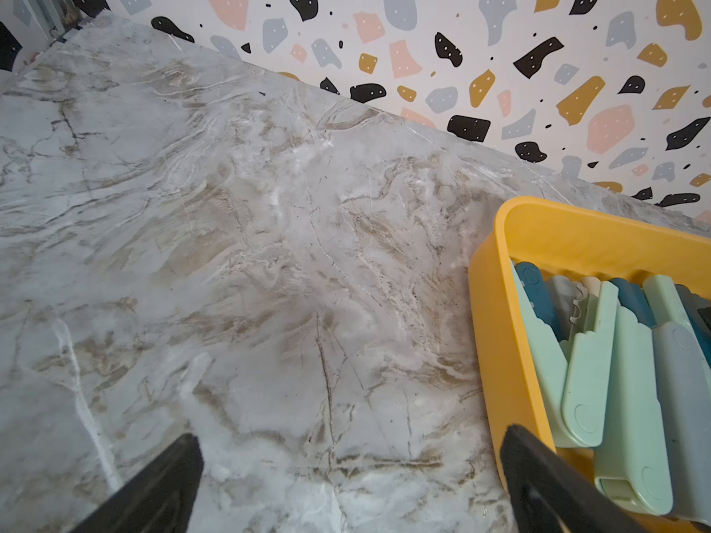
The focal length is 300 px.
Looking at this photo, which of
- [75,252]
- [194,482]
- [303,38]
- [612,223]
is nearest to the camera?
[194,482]

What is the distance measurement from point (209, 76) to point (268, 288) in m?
0.265

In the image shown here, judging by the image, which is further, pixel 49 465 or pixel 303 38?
pixel 303 38

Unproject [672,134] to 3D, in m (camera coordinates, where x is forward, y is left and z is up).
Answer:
(0.397, -0.399, 0.156)

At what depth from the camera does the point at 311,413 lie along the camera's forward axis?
8.18 inches

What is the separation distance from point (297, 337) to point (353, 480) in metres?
0.099

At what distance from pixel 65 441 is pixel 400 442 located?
8.29 inches

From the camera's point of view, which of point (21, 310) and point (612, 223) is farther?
point (612, 223)

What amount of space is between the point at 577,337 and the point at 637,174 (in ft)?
1.199

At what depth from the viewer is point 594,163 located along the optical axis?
0.439m

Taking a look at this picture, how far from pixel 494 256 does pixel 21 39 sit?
55.3 centimetres

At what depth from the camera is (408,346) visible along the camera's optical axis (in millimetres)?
250

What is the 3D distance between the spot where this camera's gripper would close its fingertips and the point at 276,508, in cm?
12.8

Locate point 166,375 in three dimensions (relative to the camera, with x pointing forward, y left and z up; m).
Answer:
(0.196, 0.129, -0.069)

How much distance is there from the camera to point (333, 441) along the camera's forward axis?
20.3 cm

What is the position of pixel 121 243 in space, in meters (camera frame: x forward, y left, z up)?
(0.231, 0.186, 0.017)

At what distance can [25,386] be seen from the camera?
0.175m

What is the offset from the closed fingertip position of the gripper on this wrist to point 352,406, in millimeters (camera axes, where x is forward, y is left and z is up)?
(123, 0, -43)

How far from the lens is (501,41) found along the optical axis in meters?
0.341

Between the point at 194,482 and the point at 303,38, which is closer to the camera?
the point at 194,482

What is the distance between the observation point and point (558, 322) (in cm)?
26.5

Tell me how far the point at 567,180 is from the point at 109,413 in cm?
54.2

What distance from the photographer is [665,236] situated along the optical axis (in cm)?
28.7

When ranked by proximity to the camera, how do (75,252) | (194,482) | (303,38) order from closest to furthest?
(194,482) < (75,252) < (303,38)

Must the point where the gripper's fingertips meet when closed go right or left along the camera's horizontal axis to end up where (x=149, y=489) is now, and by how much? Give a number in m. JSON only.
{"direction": "left", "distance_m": 0.047}

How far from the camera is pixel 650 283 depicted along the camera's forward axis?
12.27 inches

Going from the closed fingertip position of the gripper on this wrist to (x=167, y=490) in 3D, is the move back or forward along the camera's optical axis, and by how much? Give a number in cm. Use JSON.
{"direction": "back", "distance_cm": 1.9}
